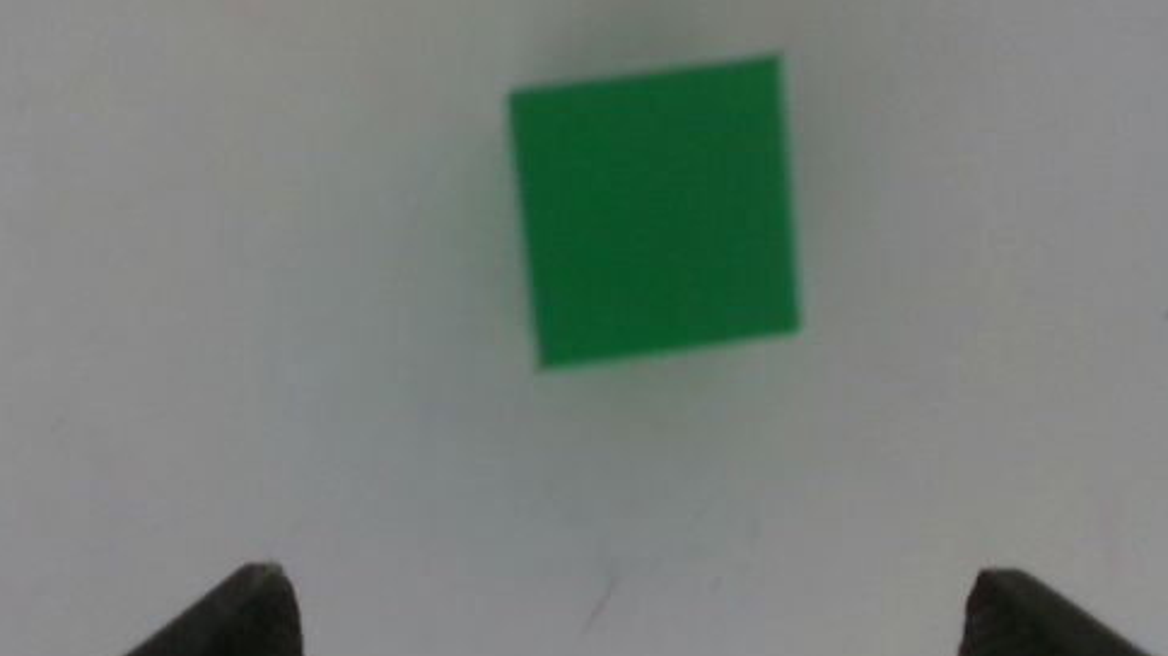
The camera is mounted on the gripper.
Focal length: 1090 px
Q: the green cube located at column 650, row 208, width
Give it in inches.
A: The span of the green cube located at column 650, row 208 from edge to edge is 2.1 inches.
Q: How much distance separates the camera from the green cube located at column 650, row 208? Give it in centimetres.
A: Along the camera's viewing axis, the green cube located at column 650, row 208 is 19.7 centimetres out.
